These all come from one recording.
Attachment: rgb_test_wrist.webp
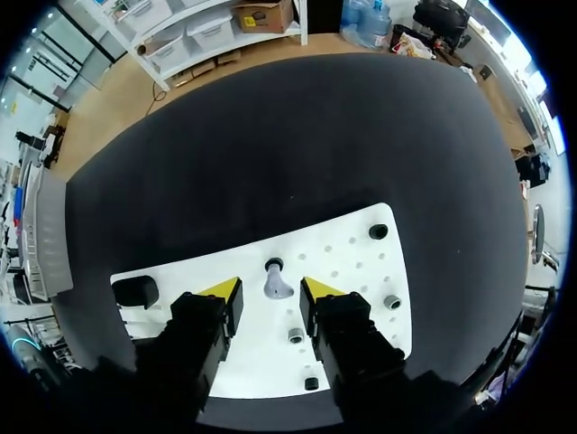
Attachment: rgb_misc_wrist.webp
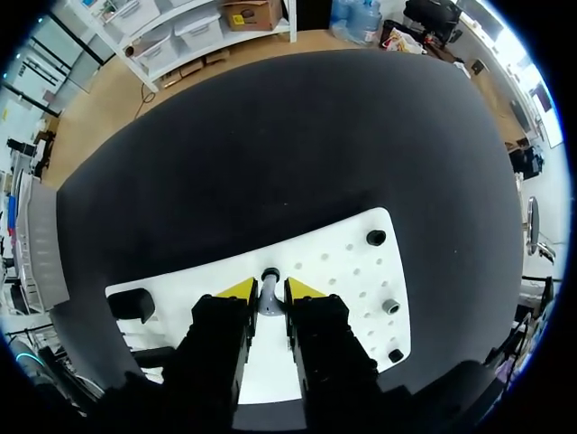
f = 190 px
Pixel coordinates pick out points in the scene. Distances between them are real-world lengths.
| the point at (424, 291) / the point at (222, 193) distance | 20.1 cm |
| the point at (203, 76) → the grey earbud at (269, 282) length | 146.7 cm |
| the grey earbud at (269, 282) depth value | 10.2 cm |
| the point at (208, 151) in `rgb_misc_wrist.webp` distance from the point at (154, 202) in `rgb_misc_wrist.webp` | 7.0 cm |
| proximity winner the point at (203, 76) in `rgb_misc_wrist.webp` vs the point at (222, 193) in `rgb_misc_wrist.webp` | the point at (222, 193) in `rgb_misc_wrist.webp` |
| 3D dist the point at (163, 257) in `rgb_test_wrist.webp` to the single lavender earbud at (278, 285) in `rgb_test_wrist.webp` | 12.0 cm |
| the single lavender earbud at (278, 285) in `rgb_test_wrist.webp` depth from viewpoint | 10.2 cm |
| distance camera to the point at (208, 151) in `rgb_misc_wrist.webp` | 15.2 cm |
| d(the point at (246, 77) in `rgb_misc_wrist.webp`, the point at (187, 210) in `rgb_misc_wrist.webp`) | 14.3 cm |
